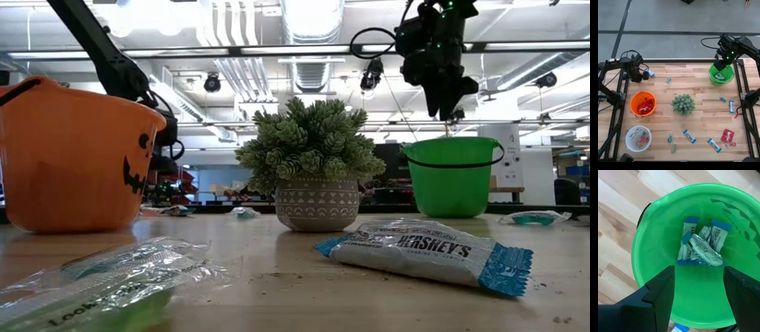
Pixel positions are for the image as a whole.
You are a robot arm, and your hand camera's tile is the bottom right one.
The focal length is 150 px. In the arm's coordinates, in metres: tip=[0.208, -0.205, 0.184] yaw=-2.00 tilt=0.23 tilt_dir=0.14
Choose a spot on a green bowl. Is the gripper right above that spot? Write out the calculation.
Green bowl: pixel (749, 259)
Where the gripper would land: (706, 245)
Offset right in the picture ≈ 0.062 m
Offset up in the picture ≈ -0.013 m
Picture right, in the arm's axes = (cos(yaw), sin(yaw)) = (cos(-2.00), sin(-2.00)) = (-0.416, -0.909)
Picture up, in the arm's axes = (-sin(yaw), cos(yaw)) = (0.909, -0.416)
Move = offset right * picture right + offset up * picture up = 0.062 * (-0.416, -0.909) + (-0.013) * (0.909, -0.416) = (-0.038, -0.051) m
Goal = tip + move = (0.208, -0.205) + (-0.038, -0.051) = (0.170, -0.256) m
Distance to move = sqrt((-0.038)^2 + (-0.051)^2) = 0.064 m
Lined up (within 0.02 m)? 0.064 >= 0.02, so no
